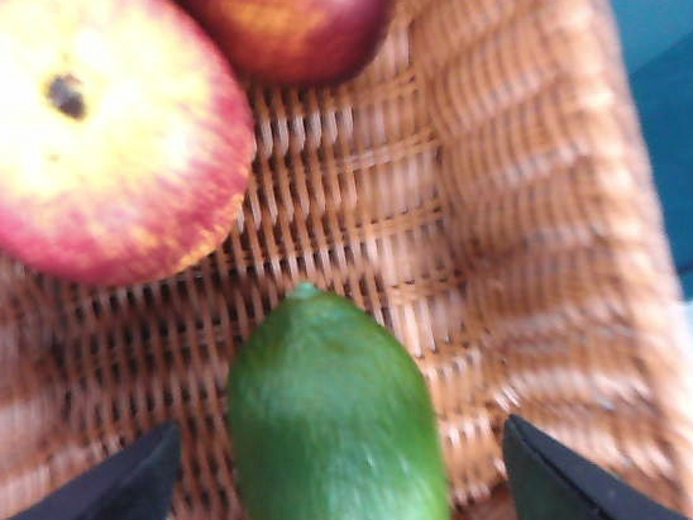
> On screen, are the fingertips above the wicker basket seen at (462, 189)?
No.
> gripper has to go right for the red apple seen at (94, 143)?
no
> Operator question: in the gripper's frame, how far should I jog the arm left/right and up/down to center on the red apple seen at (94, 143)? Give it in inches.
Go 2.1 inches left and 2.3 inches up.
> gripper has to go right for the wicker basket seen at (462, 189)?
yes
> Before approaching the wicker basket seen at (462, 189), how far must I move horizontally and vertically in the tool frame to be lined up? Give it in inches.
Go 1.5 inches right and 1.5 inches up.
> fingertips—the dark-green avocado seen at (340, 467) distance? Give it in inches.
Approximately 0.6 inches.
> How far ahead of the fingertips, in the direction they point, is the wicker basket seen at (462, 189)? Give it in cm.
Around 8.3 centimetres to go.
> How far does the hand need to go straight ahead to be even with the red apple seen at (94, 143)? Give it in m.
0.018 metres from the fingertips.
